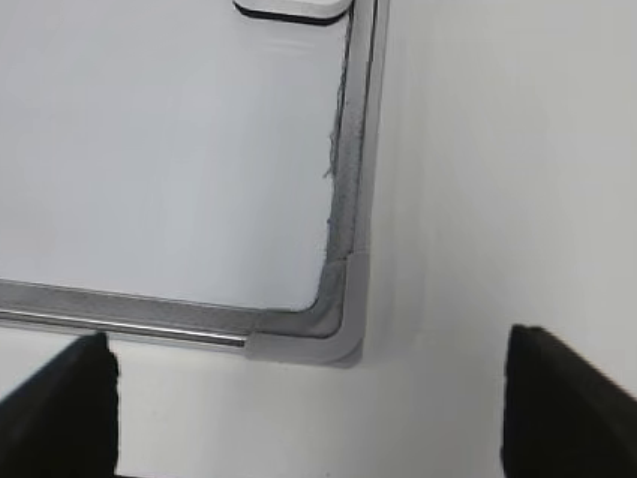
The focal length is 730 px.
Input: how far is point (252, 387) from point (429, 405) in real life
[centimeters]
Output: about 7.2 centimeters
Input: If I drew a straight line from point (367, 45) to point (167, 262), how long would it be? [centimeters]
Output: about 13.3 centimeters
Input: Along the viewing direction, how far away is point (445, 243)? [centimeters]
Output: about 32.1 centimeters
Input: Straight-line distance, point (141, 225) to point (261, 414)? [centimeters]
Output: about 9.4 centimeters
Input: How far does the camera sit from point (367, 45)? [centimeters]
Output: about 33.5 centimeters
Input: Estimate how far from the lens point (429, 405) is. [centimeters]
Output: about 30.0 centimeters
